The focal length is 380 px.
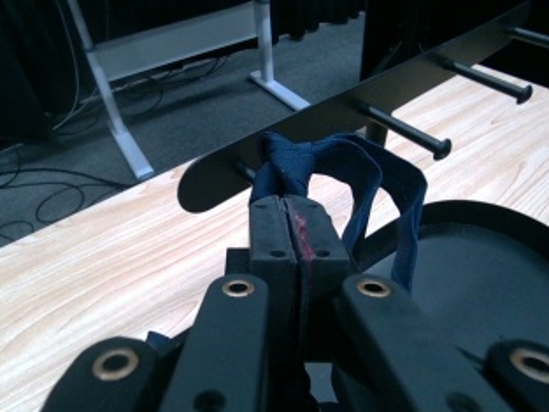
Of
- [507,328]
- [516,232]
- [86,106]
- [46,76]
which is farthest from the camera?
[86,106]

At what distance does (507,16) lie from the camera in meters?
0.217

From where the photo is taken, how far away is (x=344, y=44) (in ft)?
7.464

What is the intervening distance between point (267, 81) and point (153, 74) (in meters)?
0.617

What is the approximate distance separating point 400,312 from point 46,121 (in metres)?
1.580

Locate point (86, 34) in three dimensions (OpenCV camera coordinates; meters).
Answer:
(-0.685, -0.627, 1.334)

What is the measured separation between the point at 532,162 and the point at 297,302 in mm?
435

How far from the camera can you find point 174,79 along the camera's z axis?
1987 millimetres

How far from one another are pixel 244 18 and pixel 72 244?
1.549 metres

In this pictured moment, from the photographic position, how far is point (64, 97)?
174.8 centimetres

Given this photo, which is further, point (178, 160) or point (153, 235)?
point (178, 160)

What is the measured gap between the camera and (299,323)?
0.264ft

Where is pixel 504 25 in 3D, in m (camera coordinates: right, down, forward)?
(0.128, -0.101, 0.222)

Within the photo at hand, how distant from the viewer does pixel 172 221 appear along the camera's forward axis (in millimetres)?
380

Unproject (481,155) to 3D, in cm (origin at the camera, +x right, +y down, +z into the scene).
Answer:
(22.4, -5.5, 43.1)

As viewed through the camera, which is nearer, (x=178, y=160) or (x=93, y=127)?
(x=178, y=160)

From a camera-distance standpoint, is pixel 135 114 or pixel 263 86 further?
pixel 263 86

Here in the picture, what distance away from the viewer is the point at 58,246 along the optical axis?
36.1cm

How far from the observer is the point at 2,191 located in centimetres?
142.1

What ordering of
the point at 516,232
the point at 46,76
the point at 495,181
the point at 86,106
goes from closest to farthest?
the point at 516,232 → the point at 495,181 → the point at 46,76 → the point at 86,106

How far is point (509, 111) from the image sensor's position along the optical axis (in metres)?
0.486

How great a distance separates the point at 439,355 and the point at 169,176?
15.96 inches

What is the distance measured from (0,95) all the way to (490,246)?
1.591 metres
